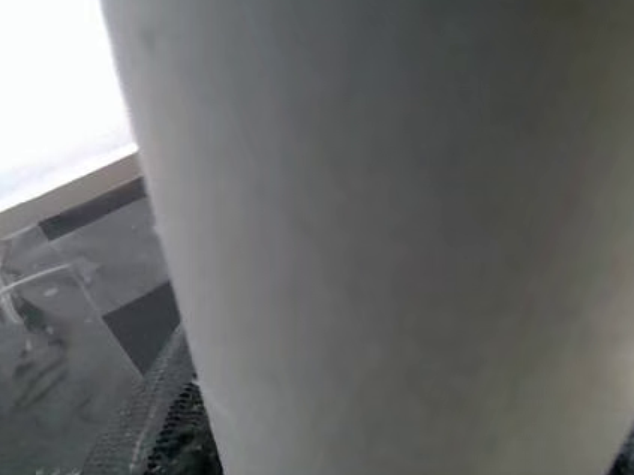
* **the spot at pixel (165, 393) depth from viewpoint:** 6.7 centimeters.
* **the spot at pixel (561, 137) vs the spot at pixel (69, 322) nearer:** The spot at pixel (561, 137).
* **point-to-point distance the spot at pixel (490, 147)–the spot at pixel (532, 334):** 1.7 centimeters.
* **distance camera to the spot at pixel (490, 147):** 3.9 centimeters.
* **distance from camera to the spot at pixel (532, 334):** 4.7 centimeters.
